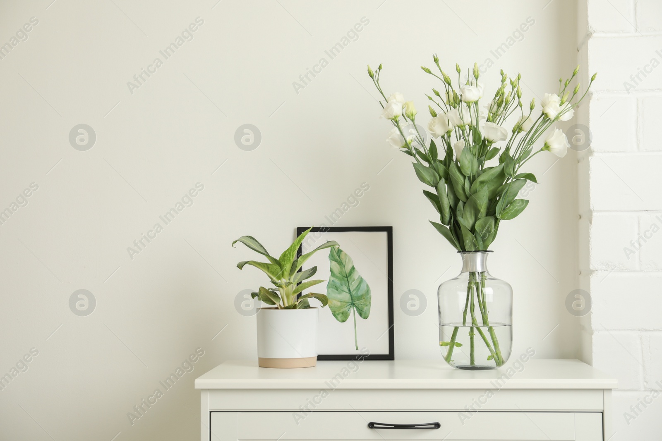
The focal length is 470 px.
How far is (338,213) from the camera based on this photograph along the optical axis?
148 cm

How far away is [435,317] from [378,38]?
906 mm

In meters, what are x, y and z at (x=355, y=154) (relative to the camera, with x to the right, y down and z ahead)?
(0.08, -0.21, 1.49)

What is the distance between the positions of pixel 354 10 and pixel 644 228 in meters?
1.09

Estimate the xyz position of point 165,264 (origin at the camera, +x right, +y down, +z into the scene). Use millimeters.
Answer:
(-530, 141, 1505)

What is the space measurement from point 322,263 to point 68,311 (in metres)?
0.83

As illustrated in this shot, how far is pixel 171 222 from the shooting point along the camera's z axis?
1.51 metres

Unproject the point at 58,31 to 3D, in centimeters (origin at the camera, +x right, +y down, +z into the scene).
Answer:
(-91, -63, 157)

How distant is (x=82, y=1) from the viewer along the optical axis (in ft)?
5.16

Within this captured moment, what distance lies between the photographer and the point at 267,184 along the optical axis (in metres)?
1.50

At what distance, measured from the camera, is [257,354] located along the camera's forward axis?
52.9 inches

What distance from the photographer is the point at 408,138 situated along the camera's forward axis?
1249mm

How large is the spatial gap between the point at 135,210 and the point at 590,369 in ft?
4.61

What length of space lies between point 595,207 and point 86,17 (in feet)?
5.63

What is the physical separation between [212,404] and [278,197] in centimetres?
65

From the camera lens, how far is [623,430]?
51.8 inches

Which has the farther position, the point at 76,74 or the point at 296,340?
the point at 76,74

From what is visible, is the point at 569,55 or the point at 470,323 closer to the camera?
the point at 470,323

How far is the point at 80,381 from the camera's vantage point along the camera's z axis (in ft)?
4.86

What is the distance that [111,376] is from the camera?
4.86 ft
